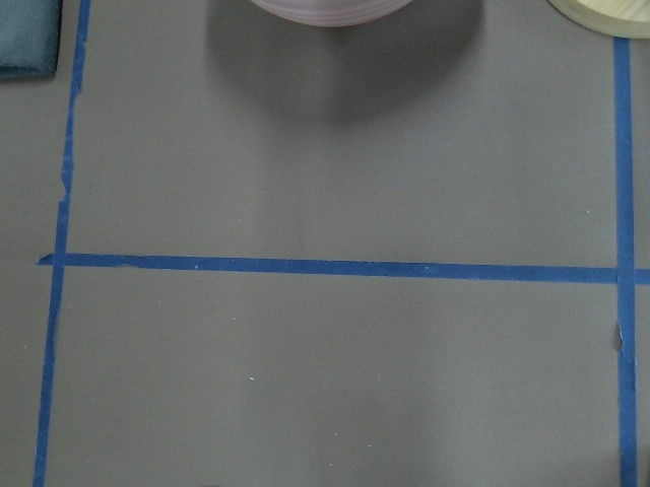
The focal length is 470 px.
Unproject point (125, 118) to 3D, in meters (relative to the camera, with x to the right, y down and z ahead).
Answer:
(-0.156, -0.096, 0.364)

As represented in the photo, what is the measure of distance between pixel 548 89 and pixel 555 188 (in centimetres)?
6.7

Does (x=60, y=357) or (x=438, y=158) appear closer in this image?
(x=438, y=158)

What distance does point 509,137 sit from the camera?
1.036ft

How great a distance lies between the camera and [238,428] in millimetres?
327

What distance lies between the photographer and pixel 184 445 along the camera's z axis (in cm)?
33.2

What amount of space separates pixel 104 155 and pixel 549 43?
1.095ft

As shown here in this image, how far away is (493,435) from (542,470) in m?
0.035

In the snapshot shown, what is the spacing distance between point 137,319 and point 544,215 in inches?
11.59

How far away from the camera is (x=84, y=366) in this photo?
0.350 m

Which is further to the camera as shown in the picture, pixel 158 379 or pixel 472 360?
pixel 158 379

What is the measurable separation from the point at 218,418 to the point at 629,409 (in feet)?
0.874

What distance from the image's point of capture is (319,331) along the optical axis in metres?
0.324

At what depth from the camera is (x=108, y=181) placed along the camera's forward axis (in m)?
0.361

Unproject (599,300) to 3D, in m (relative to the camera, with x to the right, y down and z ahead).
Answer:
(0.173, 0.037, 0.297)

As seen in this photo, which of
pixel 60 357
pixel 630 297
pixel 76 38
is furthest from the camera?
pixel 76 38

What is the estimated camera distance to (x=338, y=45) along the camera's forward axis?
34.1cm

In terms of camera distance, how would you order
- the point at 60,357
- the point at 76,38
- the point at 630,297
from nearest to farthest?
the point at 630,297, the point at 60,357, the point at 76,38

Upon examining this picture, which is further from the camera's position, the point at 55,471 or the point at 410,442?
the point at 55,471

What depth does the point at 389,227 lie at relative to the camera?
1.059ft

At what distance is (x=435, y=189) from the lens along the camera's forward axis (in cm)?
32.0

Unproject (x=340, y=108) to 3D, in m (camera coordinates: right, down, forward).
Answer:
(0.010, -0.096, 0.336)

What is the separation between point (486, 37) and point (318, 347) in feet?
0.802
